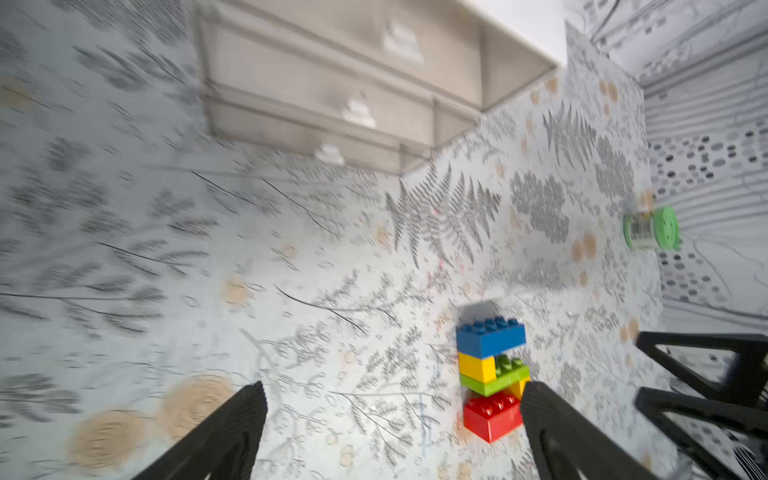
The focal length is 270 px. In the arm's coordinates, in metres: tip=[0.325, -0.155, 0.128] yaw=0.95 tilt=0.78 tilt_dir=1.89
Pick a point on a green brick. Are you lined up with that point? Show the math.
Green brick: at (510, 371)
Going straight down, the gripper lands at: (308, 336)
Offset right in the picture ≈ 0.185 m
Offset up in the picture ≈ -0.044 m
Picture right, in the arm's axes = (cos(yaw), sin(yaw)) = (cos(0.95), sin(0.95)) = (0.582, 0.813)
Picture up, in the arm's axes = (-sin(yaw), cos(yaw)) = (-0.813, 0.582)
Move = offset right × picture right + offset up × picture up = 0.185 × (0.582, 0.813) + (-0.044) × (-0.813, 0.582) = (0.143, 0.125) m
New position = tip + move = (0.325, -0.155) + (0.143, 0.125) = (0.468, -0.030) m
Length of the move = √(0.143² + 0.125²) = 0.190 m
Lined up (within 0.02 m)? 0.190 ≥ 0.02, so no
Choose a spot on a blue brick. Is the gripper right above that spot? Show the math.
Blue brick: at (484, 339)
Going straight down, the gripper lands at: (308, 336)
Offset right in the picture ≈ 0.149 m
Offset up in the picture ≈ -0.013 m
Picture right, in the arm's axes = (cos(yaw), sin(yaw)) = (cos(0.95), sin(0.95)) = (0.582, 0.813)
Picture up, in the arm's axes = (-sin(yaw), cos(yaw)) = (-0.813, 0.582)
Move = offset right × picture right + offset up × picture up = 0.149 × (0.582, 0.813) + (-0.013) × (-0.813, 0.582) = (0.097, 0.114) m
New position = tip + move = (0.325, -0.155) + (0.097, 0.114) = (0.422, -0.041) m
Length of the move = √(0.097² + 0.114²) = 0.150 m
Lined up (within 0.02 m)? 0.150 ≥ 0.02, so no
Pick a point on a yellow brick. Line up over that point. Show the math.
Yellow brick: at (478, 369)
Going straight down, the gripper lands at: (308, 336)
Offset right in the picture ≈ 0.147 m
Offset up in the picture ≈ -0.037 m
Picture right, in the arm's axes = (cos(yaw), sin(yaw)) = (cos(0.95), sin(0.95)) = (0.582, 0.813)
Picture up, in the arm's axes = (-sin(yaw), cos(yaw)) = (-0.813, 0.582)
Move = offset right × picture right + offset up × picture up = 0.147 × (0.582, 0.813) + (-0.037) × (-0.813, 0.582) = (0.116, 0.098) m
New position = tip + move = (0.325, -0.155) + (0.116, 0.098) = (0.441, -0.057) m
Length of the move = √(0.116² + 0.098²) = 0.152 m
Lined up to begin with (within 0.02 m)? 0.152 ≥ 0.02, so no
